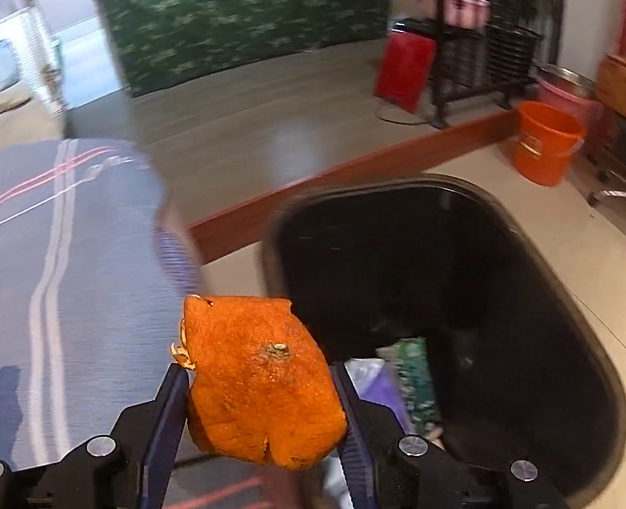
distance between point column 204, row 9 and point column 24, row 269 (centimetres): 205.8
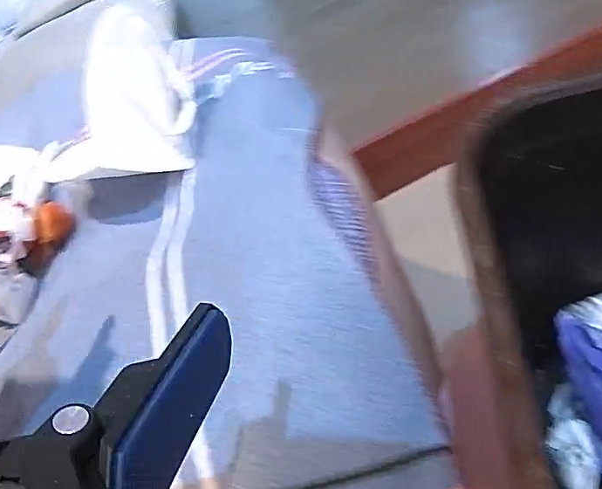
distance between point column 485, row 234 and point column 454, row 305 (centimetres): 68.7
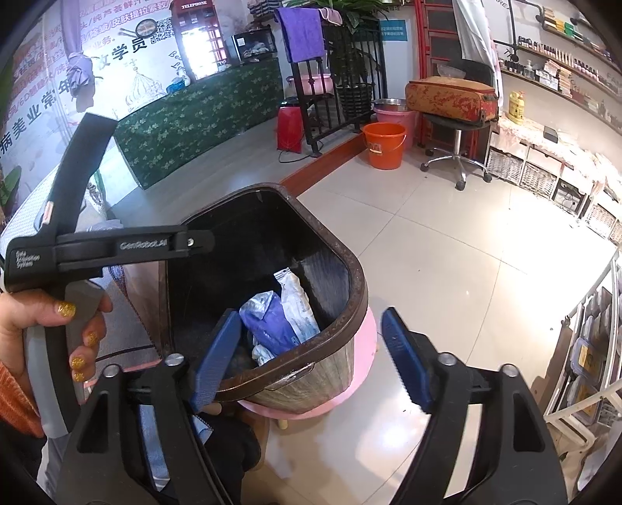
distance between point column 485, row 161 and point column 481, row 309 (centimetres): 108.8
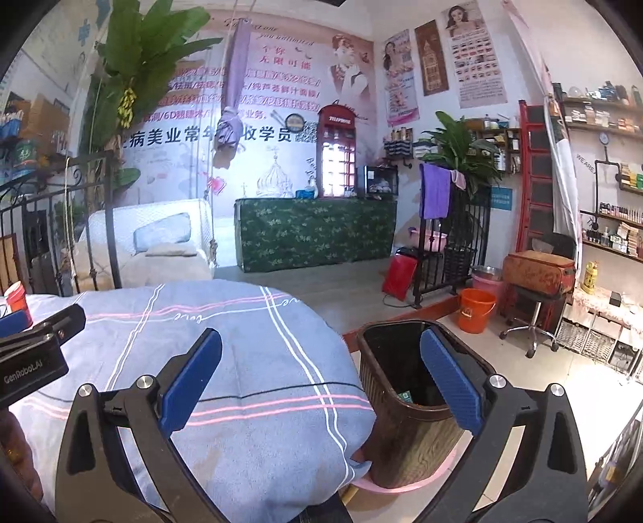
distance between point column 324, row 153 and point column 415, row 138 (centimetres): 111.1
